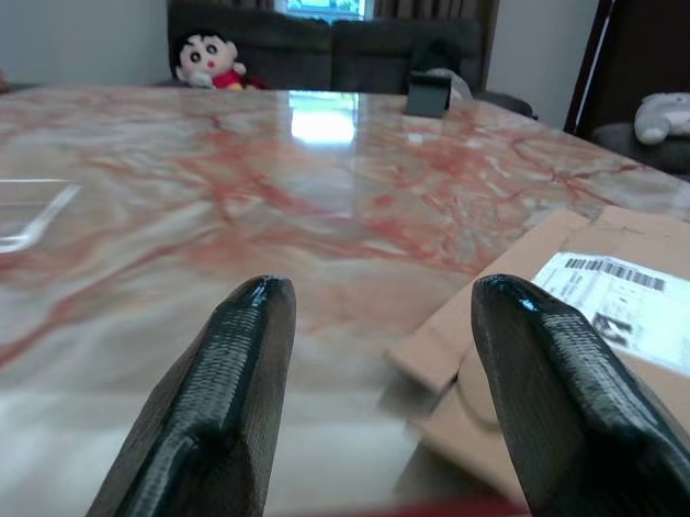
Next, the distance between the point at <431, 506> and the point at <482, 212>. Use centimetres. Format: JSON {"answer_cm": 25.3}
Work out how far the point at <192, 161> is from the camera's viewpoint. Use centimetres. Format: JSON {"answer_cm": 42.4}
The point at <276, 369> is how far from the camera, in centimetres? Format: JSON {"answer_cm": 8.1}
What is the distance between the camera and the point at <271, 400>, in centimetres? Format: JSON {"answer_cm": 7.6}
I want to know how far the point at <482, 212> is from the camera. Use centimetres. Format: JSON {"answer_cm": 35.1}
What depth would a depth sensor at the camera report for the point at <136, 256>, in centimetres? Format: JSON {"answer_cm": 26.5}
